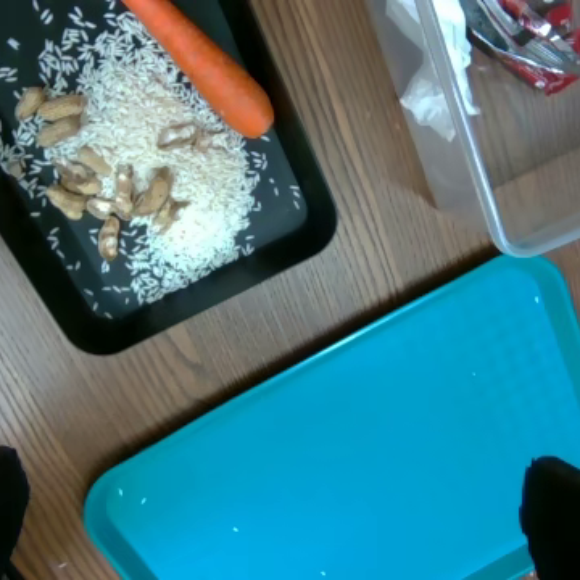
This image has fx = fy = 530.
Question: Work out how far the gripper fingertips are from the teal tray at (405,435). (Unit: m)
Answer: 0.362

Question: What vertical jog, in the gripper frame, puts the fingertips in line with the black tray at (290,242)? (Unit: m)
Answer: down by 0.058

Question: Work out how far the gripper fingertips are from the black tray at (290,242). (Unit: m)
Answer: 0.278

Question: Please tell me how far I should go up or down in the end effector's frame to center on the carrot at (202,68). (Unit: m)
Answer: up by 0.055

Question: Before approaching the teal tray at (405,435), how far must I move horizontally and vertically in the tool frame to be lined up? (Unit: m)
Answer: right by 0.106, then down by 0.224

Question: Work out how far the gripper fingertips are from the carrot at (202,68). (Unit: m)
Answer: 0.271

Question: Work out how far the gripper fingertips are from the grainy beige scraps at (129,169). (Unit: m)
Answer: 0.273

